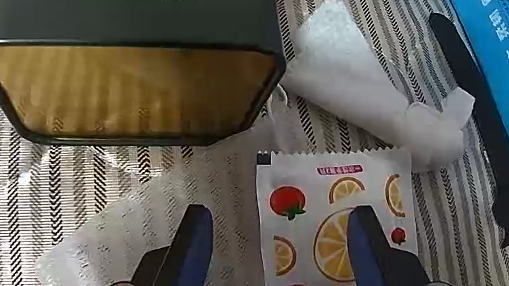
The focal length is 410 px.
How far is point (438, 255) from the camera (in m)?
0.155
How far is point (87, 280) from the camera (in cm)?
11.1
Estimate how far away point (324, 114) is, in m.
0.166
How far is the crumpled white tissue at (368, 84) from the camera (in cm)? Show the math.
True span ≈ 8.9 cm
Edges: (296, 31), (461, 154)
Span in pixels = √((461 - 296)² + (154 - 31)²) = 206 px
Depth = focal length · true span / span in pixels = 410 · 8.9 / 206 = 17.7 cm
